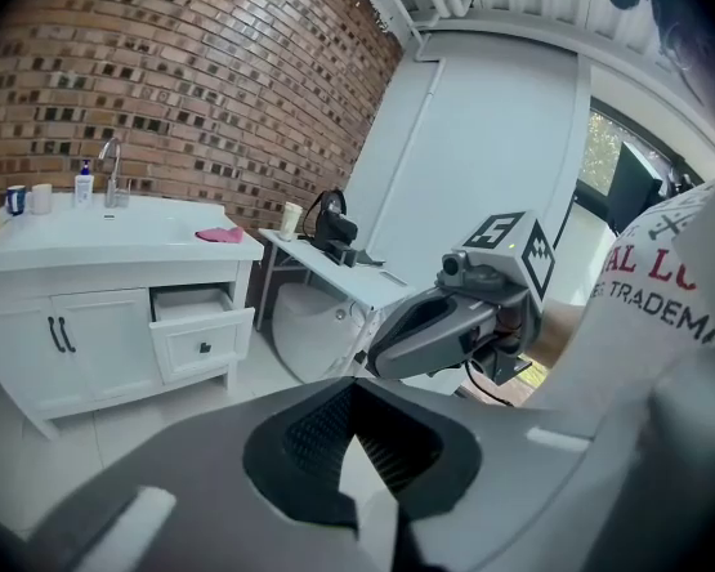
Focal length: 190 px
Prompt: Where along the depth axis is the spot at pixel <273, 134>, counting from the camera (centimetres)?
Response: Its depth is about 89.7 centimetres.

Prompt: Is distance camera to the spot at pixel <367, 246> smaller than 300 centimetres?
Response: Yes

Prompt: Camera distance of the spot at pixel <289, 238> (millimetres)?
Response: About 1010 millimetres from the camera.

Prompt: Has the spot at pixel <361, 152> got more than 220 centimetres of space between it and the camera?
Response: No

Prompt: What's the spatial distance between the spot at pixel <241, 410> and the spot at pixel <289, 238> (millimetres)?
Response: Looks like 1049 millimetres.

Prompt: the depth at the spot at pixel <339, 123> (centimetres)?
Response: Maybe 116.5 centimetres.

